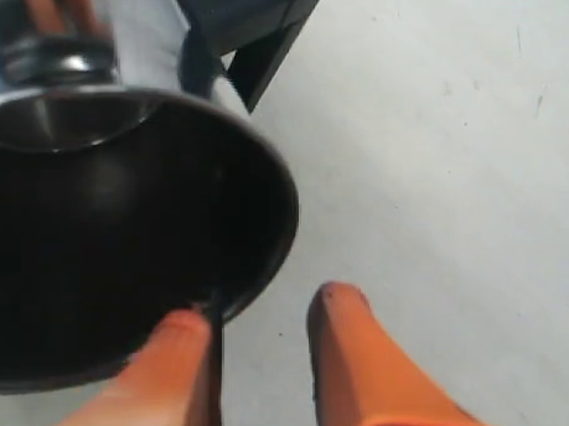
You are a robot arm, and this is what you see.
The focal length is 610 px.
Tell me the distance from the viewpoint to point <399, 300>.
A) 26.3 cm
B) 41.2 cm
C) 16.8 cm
B
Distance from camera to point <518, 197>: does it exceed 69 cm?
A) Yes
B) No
B
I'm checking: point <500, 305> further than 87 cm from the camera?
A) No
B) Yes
A
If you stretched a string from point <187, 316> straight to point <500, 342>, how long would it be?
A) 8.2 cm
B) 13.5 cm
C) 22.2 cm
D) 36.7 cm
D
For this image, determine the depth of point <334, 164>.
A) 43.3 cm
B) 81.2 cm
A
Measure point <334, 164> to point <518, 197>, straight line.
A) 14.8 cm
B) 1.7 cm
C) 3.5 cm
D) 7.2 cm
A
